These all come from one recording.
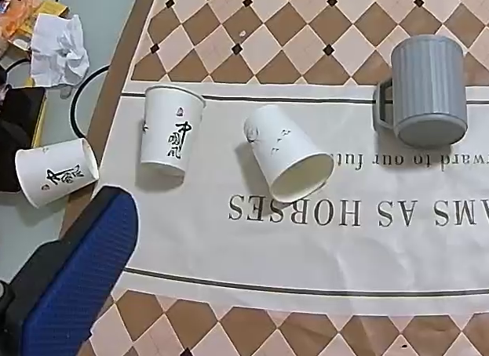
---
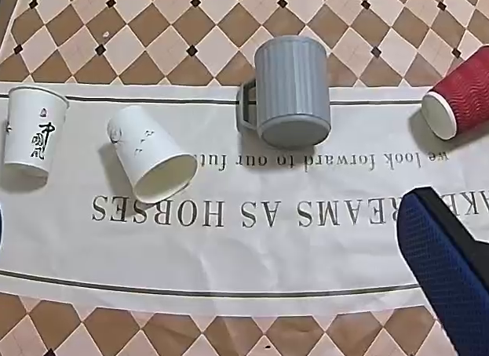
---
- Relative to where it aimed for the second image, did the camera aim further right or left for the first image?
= left
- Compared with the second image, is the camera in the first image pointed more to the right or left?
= left
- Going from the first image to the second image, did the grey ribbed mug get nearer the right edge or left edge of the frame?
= left edge
